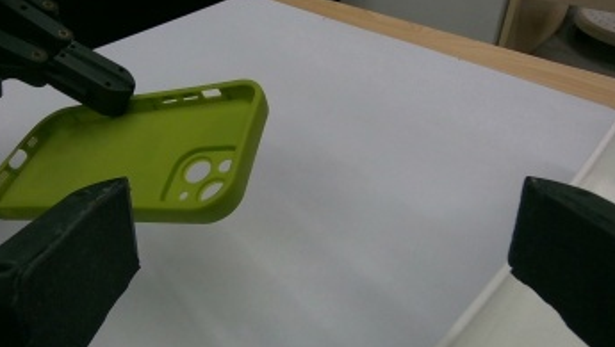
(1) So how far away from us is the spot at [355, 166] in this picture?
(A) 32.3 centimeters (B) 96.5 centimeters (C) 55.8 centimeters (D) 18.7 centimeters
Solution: A
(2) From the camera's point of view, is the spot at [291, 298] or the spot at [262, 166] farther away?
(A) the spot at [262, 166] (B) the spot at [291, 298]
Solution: A
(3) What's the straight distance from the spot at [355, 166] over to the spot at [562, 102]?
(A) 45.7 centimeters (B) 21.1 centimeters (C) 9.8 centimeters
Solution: B
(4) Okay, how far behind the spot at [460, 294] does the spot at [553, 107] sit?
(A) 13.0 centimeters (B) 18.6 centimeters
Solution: A
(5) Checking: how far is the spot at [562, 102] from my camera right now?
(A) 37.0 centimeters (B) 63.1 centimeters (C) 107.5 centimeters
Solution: A
